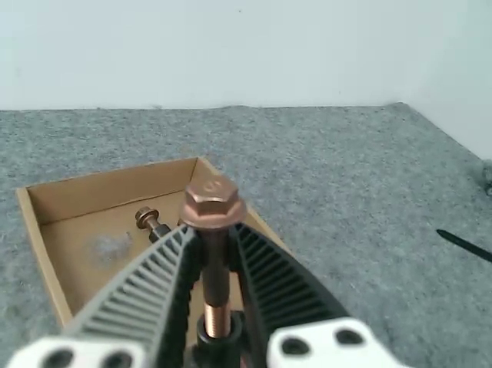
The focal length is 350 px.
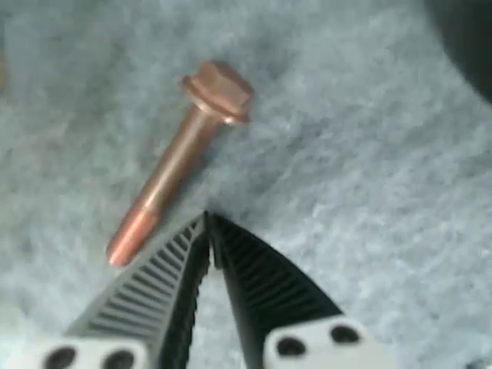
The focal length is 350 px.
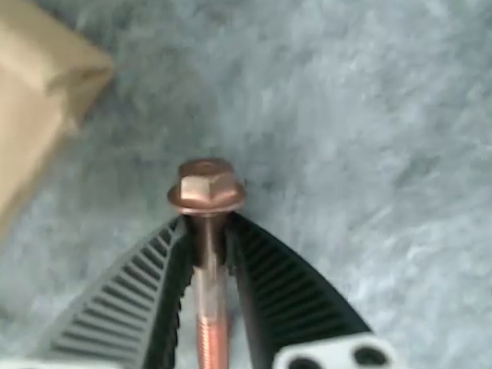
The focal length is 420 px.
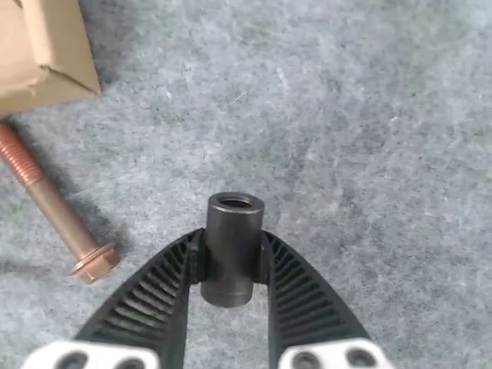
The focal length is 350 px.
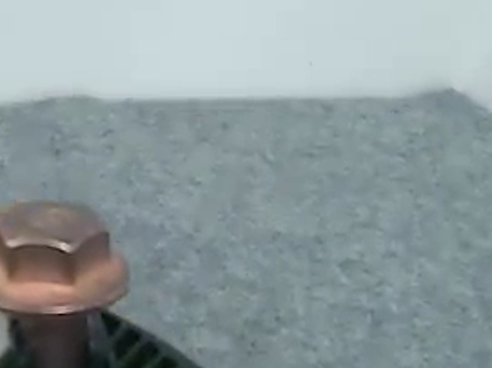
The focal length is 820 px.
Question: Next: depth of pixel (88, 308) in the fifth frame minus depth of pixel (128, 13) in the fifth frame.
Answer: -50.7cm

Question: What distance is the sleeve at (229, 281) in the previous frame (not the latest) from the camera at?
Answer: 12.1cm

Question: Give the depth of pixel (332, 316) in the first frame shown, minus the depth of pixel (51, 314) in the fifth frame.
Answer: -2.7cm

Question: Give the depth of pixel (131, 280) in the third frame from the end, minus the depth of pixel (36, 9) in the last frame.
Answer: -47.4cm

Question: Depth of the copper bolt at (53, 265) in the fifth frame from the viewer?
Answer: 11.1cm

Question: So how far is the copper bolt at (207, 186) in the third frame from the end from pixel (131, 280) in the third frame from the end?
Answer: 2.9cm

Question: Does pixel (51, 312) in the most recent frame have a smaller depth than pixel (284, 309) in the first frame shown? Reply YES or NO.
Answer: NO

